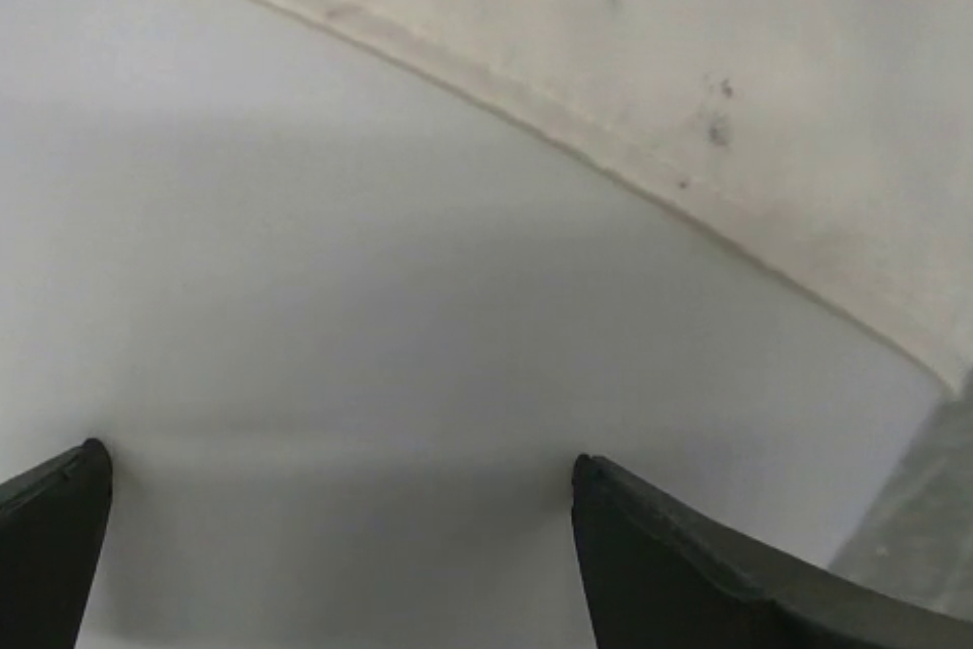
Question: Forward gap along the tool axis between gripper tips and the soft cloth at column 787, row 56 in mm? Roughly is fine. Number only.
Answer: 49

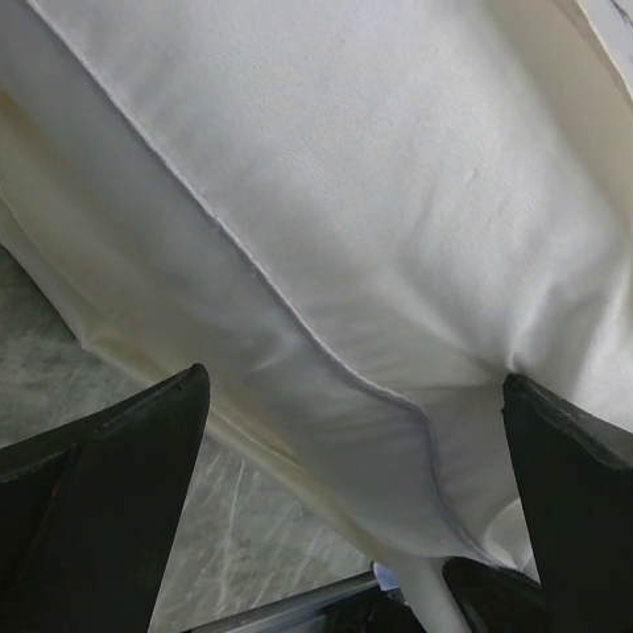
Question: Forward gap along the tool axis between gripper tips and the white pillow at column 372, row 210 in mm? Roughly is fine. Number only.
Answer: 17

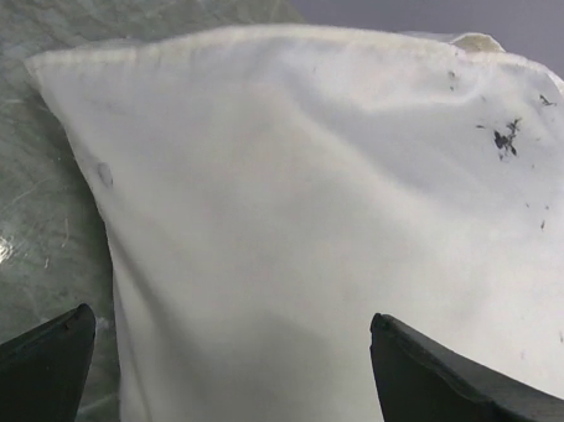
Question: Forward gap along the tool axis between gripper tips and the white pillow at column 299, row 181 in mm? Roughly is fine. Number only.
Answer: 85

